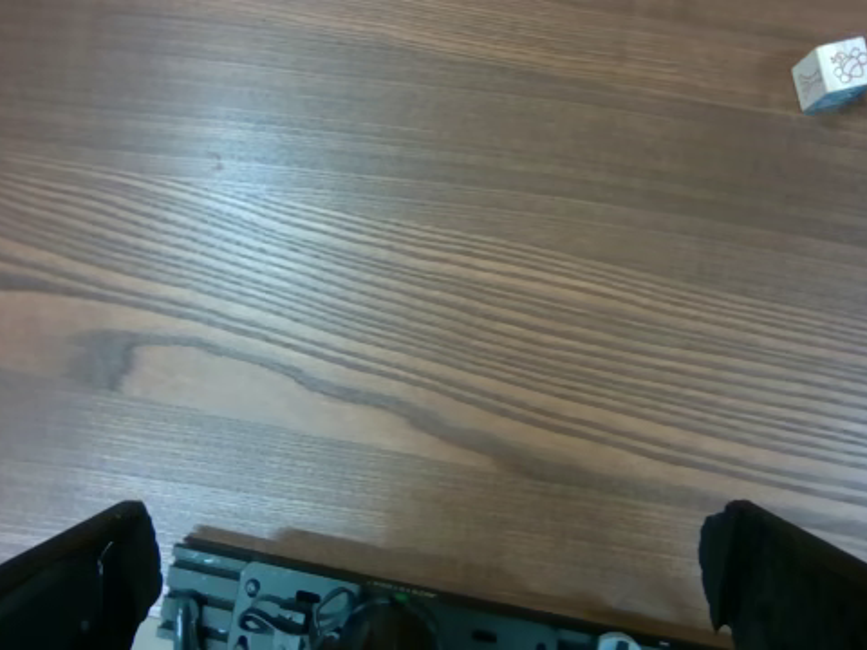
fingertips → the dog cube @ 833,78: 406 mm
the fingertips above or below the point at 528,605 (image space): above
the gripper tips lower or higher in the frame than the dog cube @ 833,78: lower
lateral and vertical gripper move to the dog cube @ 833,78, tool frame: right 244 mm, up 52 mm
